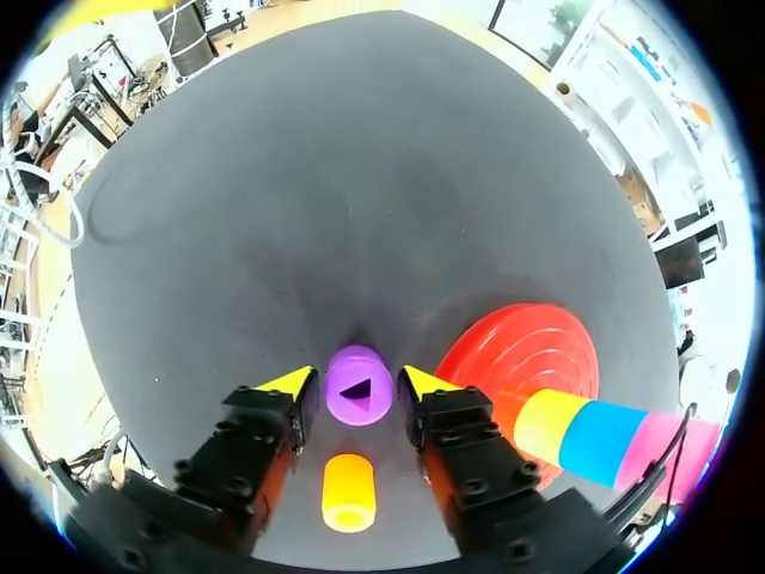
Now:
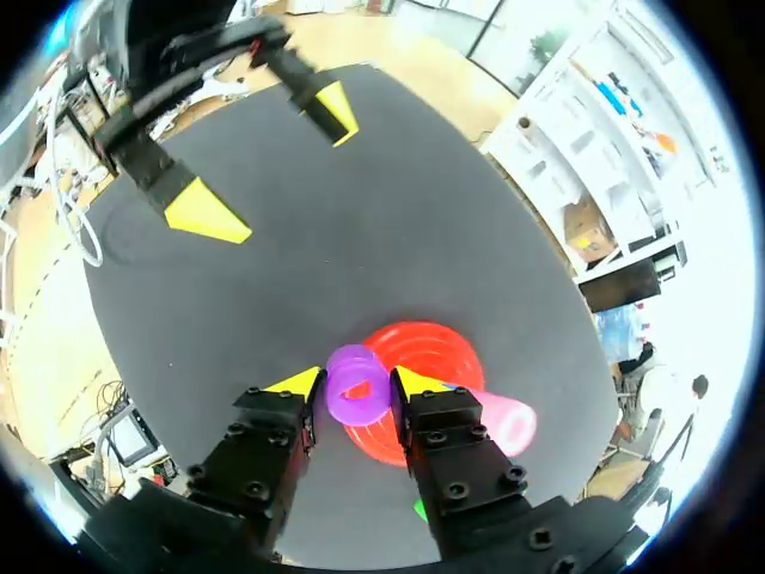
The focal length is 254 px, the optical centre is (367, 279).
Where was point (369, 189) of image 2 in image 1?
[437, 120]
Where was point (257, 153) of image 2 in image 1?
[276, 88]
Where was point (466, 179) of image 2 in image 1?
[544, 123]
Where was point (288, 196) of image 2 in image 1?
[322, 128]
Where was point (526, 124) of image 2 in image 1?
[565, 90]
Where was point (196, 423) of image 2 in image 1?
hidden
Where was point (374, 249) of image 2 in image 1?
[458, 195]
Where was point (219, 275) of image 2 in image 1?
[218, 244]
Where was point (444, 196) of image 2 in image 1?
[527, 137]
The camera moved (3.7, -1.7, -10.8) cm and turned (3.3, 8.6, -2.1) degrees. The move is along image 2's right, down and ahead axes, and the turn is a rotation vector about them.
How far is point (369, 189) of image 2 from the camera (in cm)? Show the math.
In image 1: (437, 120)
Lens distortion: too large to triangulate
Estimated depth ≈ 32.2 cm
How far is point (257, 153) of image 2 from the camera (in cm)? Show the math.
In image 1: (276, 88)
Lens distortion: too large to triangulate
Estimated depth ≈ 30.0 cm
